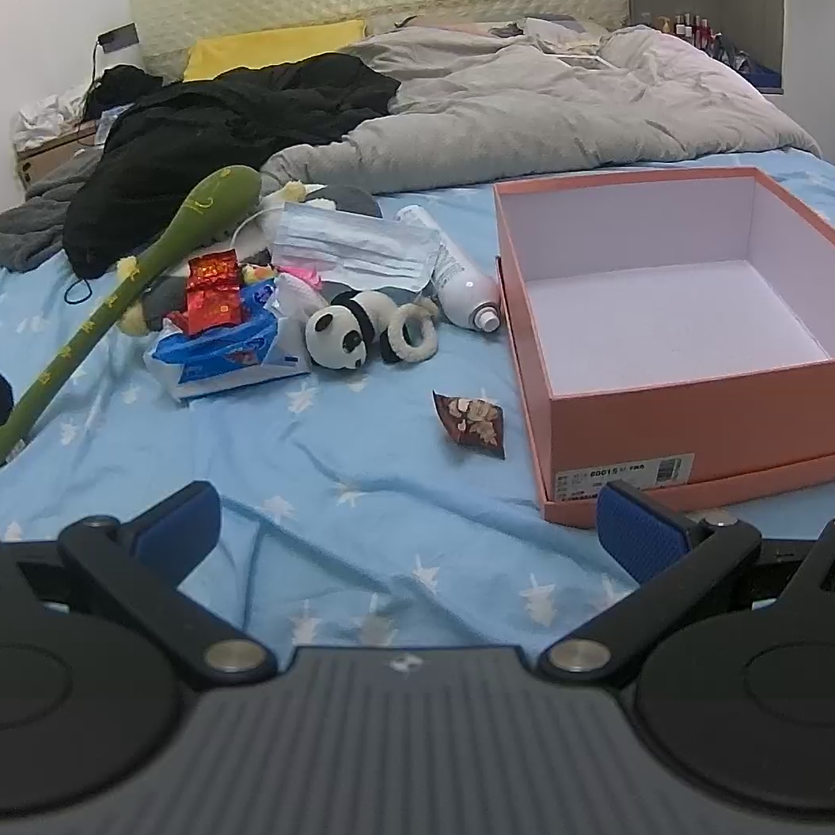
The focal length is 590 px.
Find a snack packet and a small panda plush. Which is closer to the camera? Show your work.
Snack packet: at (470, 423), depth ≈ 44.7 cm
Small panda plush: at (343, 329), depth ≈ 53.3 cm
Compare the depths: 44.7 < 53.3
Answer: snack packet
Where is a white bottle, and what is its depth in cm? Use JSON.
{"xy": [464, 284], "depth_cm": 56.8}
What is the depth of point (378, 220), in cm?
61.8
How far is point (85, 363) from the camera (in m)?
0.618
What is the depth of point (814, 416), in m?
0.314
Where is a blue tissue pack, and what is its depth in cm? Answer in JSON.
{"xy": [222, 351], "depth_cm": 52.1}
